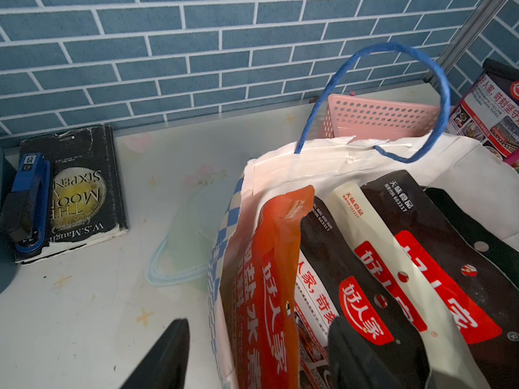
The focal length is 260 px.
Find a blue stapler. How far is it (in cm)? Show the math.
Location: (23, 222)
Endpoints: (19, 253), (31, 153)
Apparent span = √((31 − 19)² + (253 − 153)²) = 101 px
Actual span ≈ 14.7 cm
Distance from the camera = focal length × actual span ÷ apparent span = 260 × 14.7 ÷ 101 = 37.8 cm
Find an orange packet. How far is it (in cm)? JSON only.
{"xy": [264, 349], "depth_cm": 18.6}
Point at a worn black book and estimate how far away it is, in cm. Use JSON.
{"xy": [86, 219], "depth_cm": 41.1}
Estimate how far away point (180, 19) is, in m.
0.412
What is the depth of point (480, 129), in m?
0.411
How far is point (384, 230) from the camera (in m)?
0.218
